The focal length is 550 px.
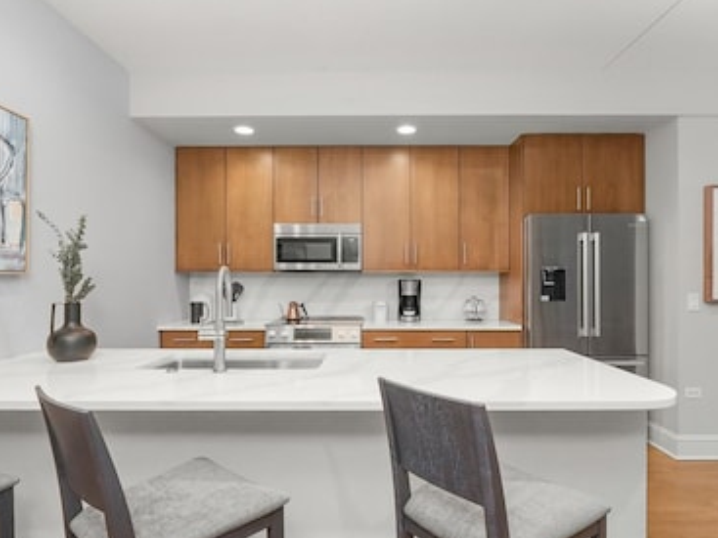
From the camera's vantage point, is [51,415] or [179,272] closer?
[51,415]

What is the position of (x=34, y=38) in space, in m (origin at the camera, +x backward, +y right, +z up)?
(-2.54, -1.50, 1.06)

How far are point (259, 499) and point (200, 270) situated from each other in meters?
3.32

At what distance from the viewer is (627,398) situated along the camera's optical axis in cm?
153

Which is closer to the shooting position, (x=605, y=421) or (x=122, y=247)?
(x=605, y=421)

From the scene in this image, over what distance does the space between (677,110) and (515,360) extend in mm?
2403

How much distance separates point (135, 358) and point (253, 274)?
7.94 feet

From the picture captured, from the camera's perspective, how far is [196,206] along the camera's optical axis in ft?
14.4

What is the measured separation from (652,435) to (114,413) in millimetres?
3680

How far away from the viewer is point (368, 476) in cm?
181

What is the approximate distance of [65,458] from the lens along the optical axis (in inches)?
48.4

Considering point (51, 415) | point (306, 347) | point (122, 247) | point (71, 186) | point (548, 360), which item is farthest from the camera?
point (306, 347)

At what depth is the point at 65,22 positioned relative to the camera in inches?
111

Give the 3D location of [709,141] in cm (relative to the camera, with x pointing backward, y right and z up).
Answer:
(-364, 229, 83)

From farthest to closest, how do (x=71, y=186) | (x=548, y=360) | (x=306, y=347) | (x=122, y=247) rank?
(x=306, y=347), (x=122, y=247), (x=71, y=186), (x=548, y=360)

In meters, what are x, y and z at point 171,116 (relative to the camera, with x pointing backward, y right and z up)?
(-3.59, -1.23, 0.99)

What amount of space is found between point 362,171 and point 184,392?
120 inches

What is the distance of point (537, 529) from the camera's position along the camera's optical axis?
49.8 inches

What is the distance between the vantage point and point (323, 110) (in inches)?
141

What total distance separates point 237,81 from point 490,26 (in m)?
1.63

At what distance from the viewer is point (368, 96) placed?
3.56m

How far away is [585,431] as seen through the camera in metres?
1.79
